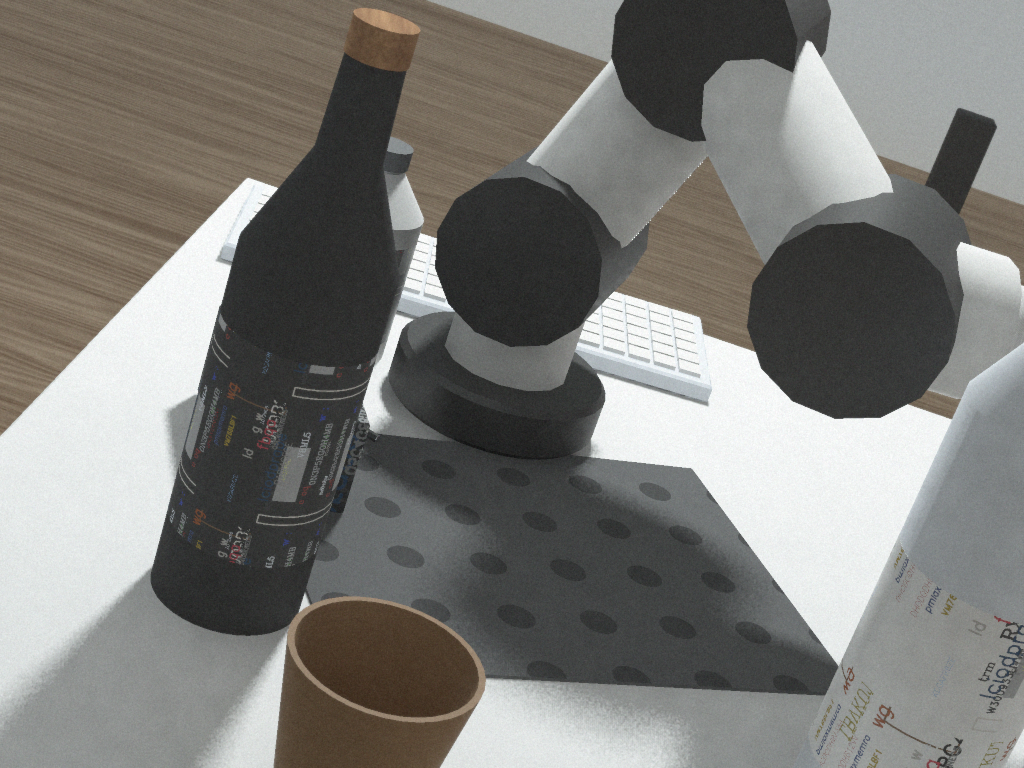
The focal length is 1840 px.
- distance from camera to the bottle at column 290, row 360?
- The depth of the bottle at column 290, row 360 is 824 millimetres.
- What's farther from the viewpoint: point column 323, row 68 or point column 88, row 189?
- Of point column 323, row 68 and point column 88, row 189, the one with the larger depth is point column 323, row 68.
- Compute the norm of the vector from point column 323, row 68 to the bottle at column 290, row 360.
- A straight line from point column 323, row 68 to the bottle at column 290, row 360 would be 3842 millimetres long.
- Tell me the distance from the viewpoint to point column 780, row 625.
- From the lens, point column 780, row 625 is about 1054 millimetres away.
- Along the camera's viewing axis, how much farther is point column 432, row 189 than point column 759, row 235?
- Depth-wise, point column 432, row 189 exceeds point column 759, row 235 by 3022 millimetres.
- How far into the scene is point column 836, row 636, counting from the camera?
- Relative to the camera, point column 836, row 636 sits at a depth of 1067 millimetres.
